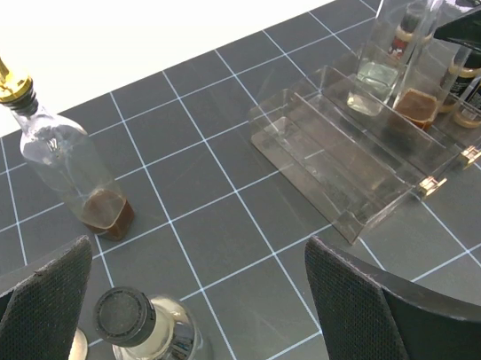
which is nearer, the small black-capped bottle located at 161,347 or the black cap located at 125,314 black cap
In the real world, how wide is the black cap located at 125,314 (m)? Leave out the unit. 0.033
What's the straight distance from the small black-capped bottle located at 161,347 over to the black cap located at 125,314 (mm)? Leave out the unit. 53
